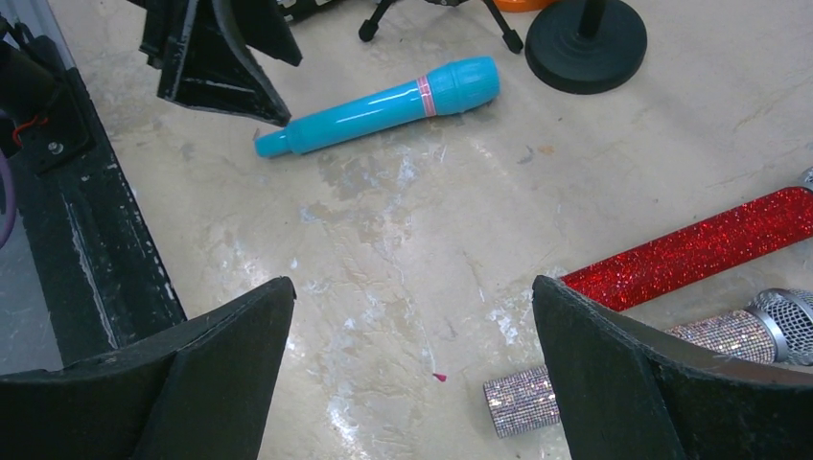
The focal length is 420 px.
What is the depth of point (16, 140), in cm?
46.2
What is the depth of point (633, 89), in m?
0.379
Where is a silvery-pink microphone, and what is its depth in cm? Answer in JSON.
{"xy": [763, 333], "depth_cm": 26.3}
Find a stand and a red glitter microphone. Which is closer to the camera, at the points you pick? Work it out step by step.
Stand: pixel (585, 42), depth ≈ 38.4 cm
Red glitter microphone: pixel (766, 224), depth ≈ 28.8 cm
Comparison: 28.8 < 38.4
Closer to the camera: red glitter microphone
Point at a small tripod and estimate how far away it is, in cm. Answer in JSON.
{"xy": [368, 29], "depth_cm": 43.1}
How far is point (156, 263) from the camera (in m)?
0.395
